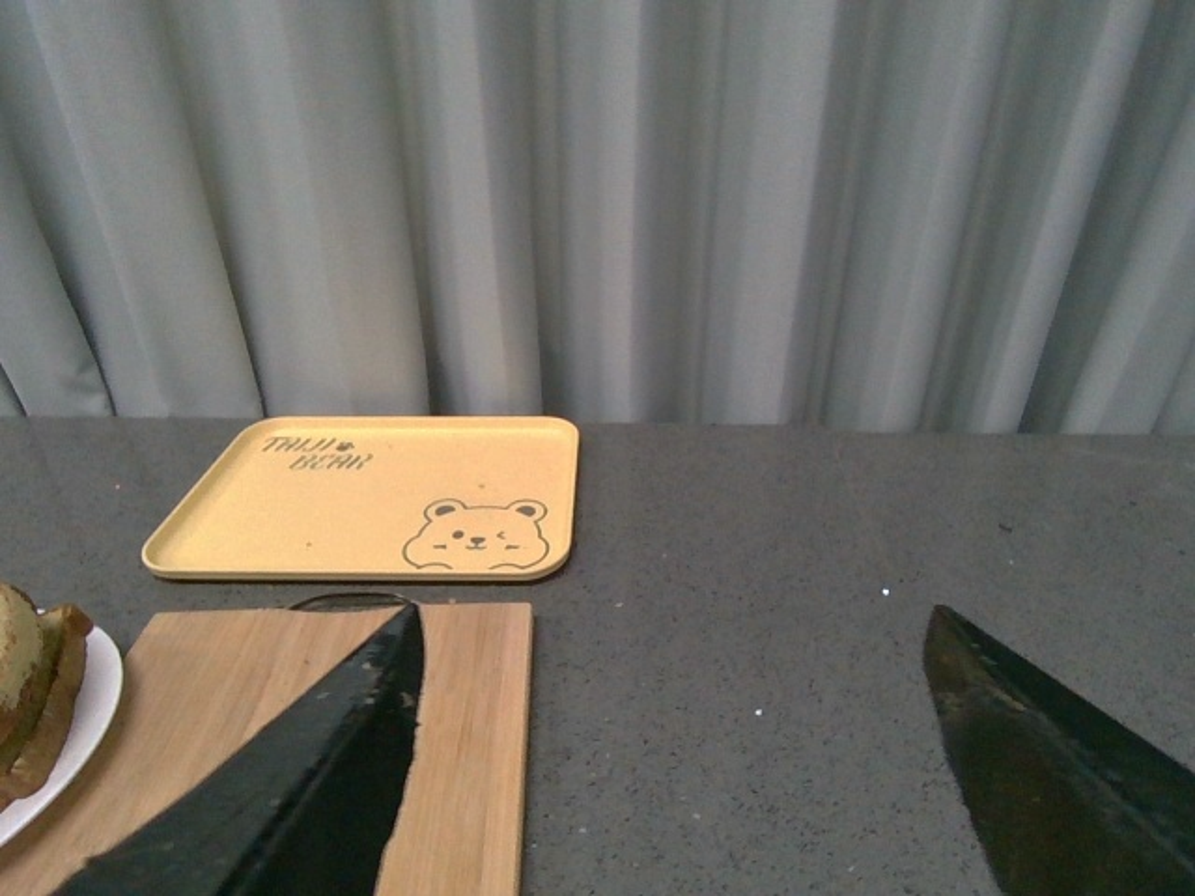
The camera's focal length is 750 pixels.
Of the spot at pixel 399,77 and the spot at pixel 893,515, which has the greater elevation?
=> the spot at pixel 399,77
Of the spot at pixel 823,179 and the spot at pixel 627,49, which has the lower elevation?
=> the spot at pixel 823,179
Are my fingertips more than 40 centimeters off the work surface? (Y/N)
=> N
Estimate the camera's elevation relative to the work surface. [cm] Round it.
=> ~33 centimeters
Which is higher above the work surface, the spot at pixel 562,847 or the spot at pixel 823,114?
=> the spot at pixel 823,114
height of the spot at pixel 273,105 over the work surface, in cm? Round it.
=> ~29 centimeters
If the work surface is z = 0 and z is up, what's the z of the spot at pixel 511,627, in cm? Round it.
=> ~2 centimeters
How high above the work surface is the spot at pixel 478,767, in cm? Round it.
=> ~2 centimeters
